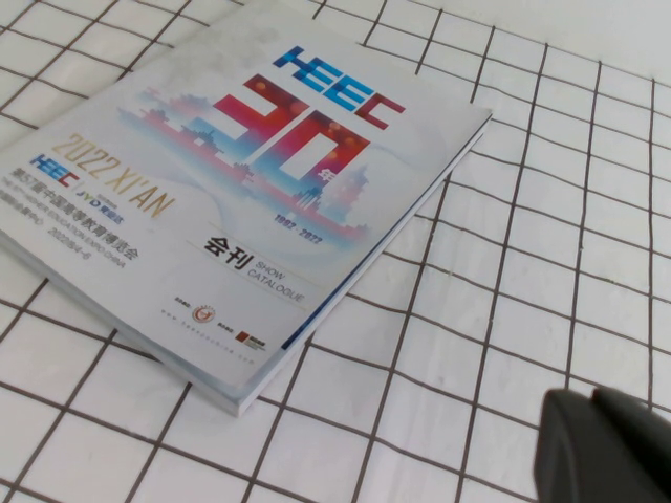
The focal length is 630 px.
Please determine how far apart the surface at (93,190) and the surface at (132,368) are. -> 4.5 inches
Which is closer to where the photo was taken from, the surface at (515,83) or the surface at (310,208)? -> The surface at (310,208)
Which sits closer to the camera, the surface at (132,368) or the surface at (486,166), in this frame? -> The surface at (132,368)
how far away is the surface at (486,166) from the surface at (665,290) -> 5.6 inches
Distance of the surface at (666,313) from camera < 7.2 inches? (Y/N) -> N
